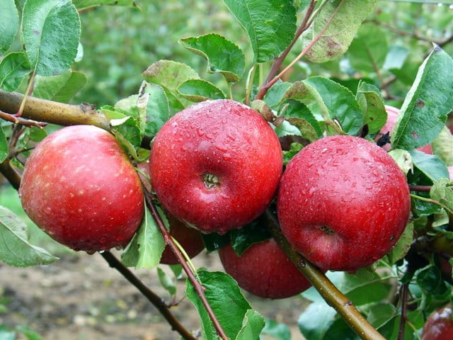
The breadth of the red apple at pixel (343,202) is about 7.6 cm.
